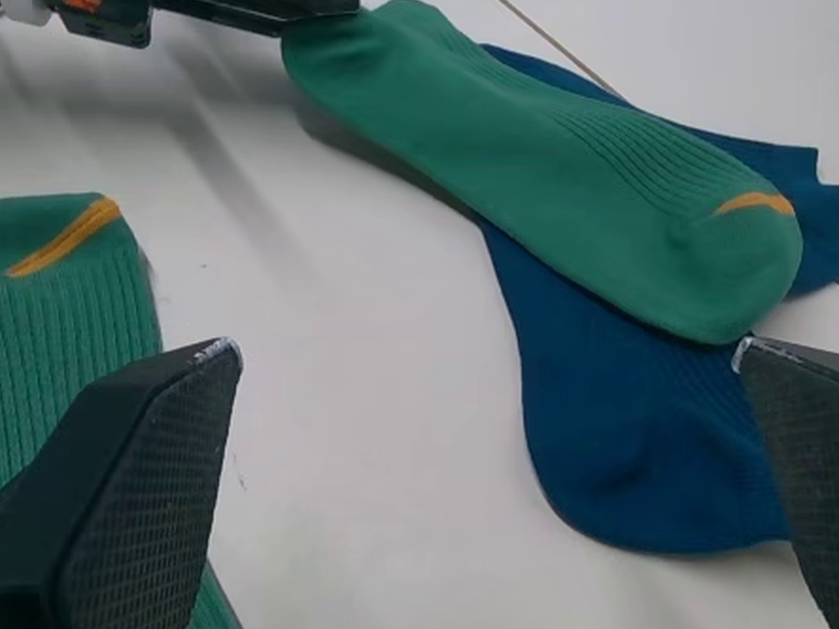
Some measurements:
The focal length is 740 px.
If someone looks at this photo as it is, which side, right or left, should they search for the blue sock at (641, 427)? Right
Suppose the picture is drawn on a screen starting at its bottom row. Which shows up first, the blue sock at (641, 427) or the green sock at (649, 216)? The blue sock
